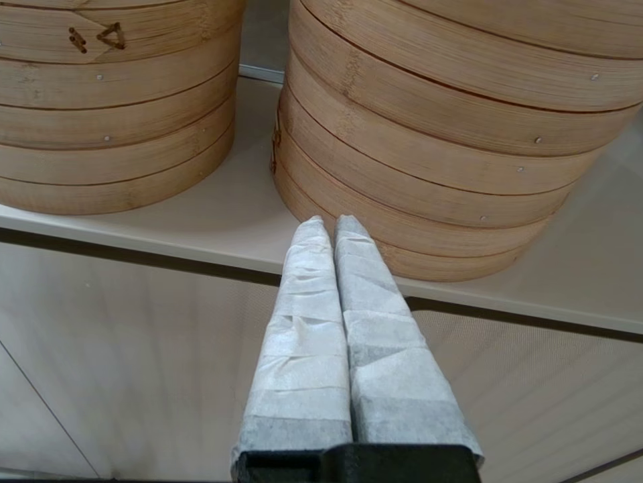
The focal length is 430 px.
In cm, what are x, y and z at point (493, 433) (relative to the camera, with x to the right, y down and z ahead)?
(24.6, 27.6, 63.2)

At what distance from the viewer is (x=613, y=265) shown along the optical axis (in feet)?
1.484

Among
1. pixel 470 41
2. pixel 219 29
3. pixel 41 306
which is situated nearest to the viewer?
pixel 470 41

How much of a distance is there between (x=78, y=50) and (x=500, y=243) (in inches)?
13.45

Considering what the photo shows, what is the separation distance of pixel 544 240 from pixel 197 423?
565mm

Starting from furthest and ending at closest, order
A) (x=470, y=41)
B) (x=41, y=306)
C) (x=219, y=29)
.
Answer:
(x=41, y=306)
(x=219, y=29)
(x=470, y=41)

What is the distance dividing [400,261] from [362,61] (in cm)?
16.2

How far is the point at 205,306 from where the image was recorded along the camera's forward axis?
42.3cm

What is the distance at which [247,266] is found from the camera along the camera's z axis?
1.235ft

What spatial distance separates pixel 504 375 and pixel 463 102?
1.157ft

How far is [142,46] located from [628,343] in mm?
500

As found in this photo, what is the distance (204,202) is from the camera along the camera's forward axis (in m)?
0.401

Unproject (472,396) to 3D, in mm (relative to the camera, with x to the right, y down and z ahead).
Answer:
(183, 188, 536)

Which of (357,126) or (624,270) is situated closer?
(357,126)

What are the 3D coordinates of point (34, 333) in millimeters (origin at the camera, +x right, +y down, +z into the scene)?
(-339, 109, 484)

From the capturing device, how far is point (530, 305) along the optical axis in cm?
39.9

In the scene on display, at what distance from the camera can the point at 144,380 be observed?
22.20 inches

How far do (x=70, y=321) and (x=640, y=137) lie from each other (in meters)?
0.769

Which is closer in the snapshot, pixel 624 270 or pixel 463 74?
pixel 463 74

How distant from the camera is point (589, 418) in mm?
577

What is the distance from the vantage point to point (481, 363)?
1.552 feet

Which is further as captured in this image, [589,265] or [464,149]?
[589,265]

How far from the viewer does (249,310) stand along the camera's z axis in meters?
0.422
